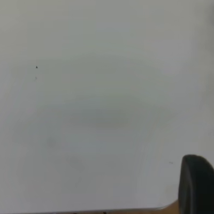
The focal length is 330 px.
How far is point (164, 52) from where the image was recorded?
557 mm

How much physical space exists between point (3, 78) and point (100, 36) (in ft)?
0.595

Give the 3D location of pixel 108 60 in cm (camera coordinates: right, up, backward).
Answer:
(0.2, 7.9, -55.3)

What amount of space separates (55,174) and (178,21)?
0.339m

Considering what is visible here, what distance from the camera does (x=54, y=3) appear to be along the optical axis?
608mm

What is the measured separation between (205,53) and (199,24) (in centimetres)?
6.0

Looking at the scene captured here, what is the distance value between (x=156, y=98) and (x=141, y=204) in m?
0.165

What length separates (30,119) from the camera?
1.676 ft

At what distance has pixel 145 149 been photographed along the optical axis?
487mm

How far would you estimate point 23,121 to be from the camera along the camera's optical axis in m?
0.510

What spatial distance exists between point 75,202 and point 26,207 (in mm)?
67

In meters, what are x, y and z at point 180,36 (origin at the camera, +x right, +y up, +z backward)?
(0.126, 0.123, -0.571)

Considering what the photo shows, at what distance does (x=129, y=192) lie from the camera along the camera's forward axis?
1.513 ft

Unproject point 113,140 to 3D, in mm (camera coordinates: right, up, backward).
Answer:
(10, -51, -493)

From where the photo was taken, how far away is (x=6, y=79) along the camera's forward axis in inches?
21.32

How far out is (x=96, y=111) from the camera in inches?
20.23

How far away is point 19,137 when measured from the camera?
1.636 ft

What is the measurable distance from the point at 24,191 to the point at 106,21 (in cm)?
32.2
